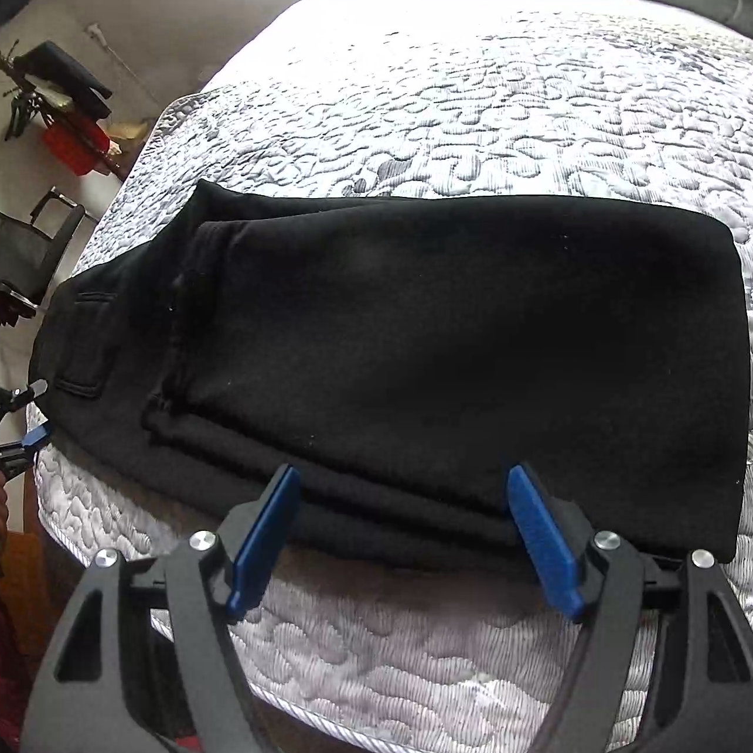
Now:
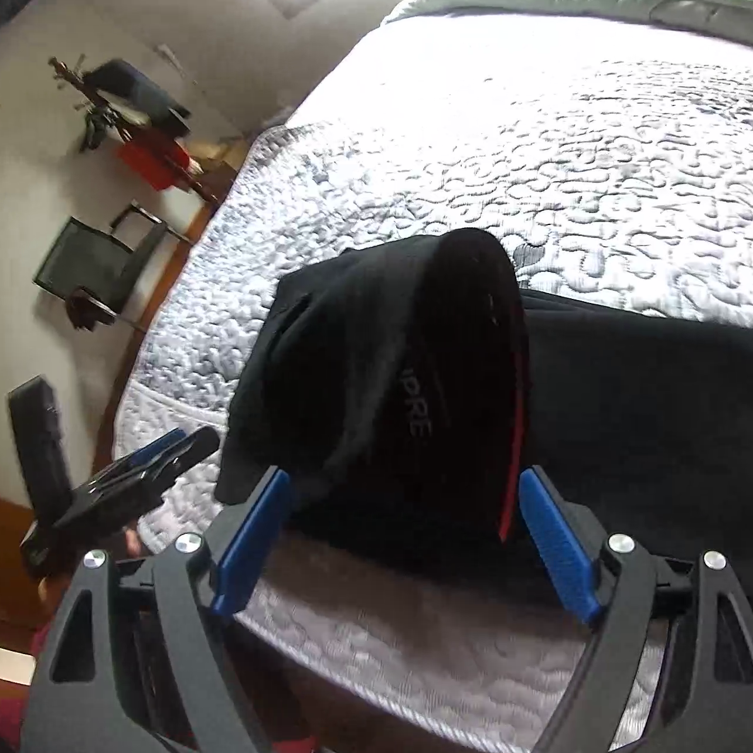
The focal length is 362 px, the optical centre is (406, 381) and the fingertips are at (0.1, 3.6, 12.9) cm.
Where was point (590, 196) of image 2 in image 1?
[471, 110]
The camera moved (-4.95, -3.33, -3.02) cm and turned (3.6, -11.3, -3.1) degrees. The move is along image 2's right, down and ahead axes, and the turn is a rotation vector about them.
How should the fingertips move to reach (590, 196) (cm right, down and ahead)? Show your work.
Same point in image 1: (471, 110)
Lens distortion: too large to triangulate
Depth by eye ≈ 23.6 cm
Right of the camera ≈ 14.8 cm
Down from the camera ≈ -14.9 cm
From the fingertips = (right, down, depth) − fingertips = (14.8, -14.9, 23.6) − (0.1, 3.6, 12.9) = (14.7, -18.5, 10.7) cm
Between the fingers? no
